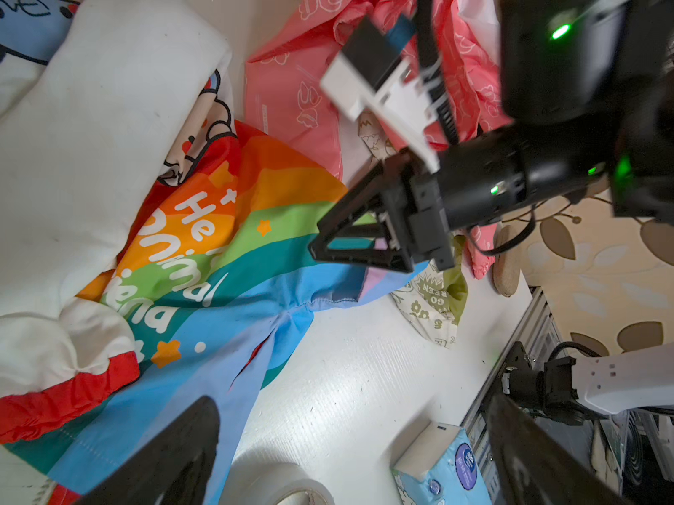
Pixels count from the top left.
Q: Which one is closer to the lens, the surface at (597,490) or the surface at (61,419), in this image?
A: surface at (597,490)
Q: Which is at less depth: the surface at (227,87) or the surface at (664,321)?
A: surface at (227,87)
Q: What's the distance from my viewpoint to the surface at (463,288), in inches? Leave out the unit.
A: 18.6
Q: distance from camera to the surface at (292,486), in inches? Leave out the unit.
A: 10.0
